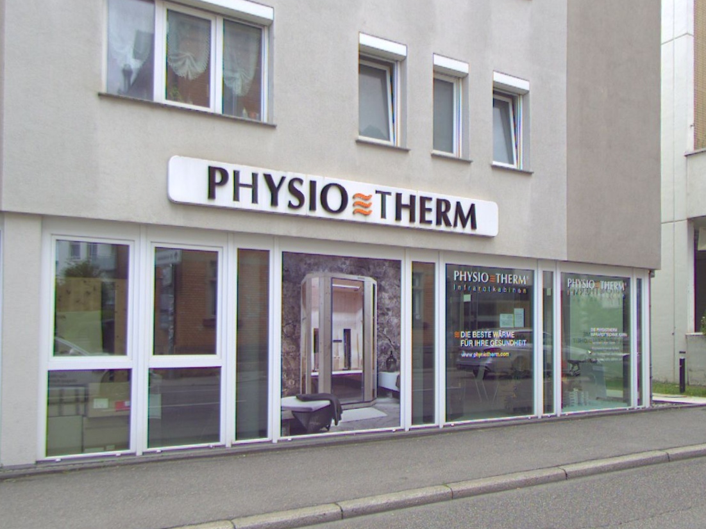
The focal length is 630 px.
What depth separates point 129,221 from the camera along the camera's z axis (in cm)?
724

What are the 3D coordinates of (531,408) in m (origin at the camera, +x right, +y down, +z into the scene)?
(2.95, 2.29, 10.27)

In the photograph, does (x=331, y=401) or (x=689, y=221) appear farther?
(x=689, y=221)

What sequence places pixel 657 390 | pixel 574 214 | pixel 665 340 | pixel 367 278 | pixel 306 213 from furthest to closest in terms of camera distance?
pixel 665 340, pixel 657 390, pixel 574 214, pixel 367 278, pixel 306 213

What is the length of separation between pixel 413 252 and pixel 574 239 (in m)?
3.26

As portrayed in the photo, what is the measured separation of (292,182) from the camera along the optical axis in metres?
8.03

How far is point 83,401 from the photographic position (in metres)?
6.94

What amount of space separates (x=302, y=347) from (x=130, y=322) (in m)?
2.22

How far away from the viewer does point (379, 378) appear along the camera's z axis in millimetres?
8776

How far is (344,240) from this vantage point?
8693 mm

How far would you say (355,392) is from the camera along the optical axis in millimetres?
8572

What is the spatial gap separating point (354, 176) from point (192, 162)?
2255 mm

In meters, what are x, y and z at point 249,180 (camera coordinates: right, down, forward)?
(-1.23, -0.96, 7.61)

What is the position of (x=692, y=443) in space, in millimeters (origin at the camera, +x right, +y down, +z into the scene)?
(4380, 2222, 8000)

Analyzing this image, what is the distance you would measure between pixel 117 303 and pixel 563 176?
741 centimetres

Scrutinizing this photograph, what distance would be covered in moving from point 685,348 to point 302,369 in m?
12.0

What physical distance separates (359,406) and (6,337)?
439 centimetres

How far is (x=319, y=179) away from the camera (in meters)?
8.18

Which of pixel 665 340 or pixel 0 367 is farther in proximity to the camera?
pixel 665 340

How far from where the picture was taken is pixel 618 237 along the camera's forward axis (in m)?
11.4

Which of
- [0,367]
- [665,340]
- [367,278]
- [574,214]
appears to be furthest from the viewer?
[665,340]

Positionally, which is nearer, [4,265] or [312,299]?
[4,265]

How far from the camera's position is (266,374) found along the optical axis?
793cm
